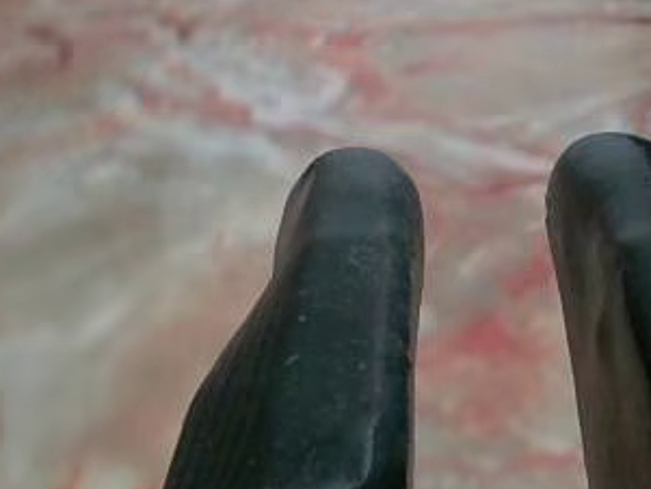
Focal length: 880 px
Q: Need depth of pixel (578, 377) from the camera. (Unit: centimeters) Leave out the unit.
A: 9.4
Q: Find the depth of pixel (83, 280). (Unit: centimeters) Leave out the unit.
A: 38.1
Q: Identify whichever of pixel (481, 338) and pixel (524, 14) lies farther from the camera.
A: pixel (524, 14)
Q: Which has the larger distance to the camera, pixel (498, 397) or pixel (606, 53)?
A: pixel (606, 53)
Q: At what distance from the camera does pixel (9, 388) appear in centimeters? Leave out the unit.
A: 32.7
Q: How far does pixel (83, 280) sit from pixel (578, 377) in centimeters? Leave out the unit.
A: 31.3
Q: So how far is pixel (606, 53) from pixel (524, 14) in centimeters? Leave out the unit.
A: 10.0
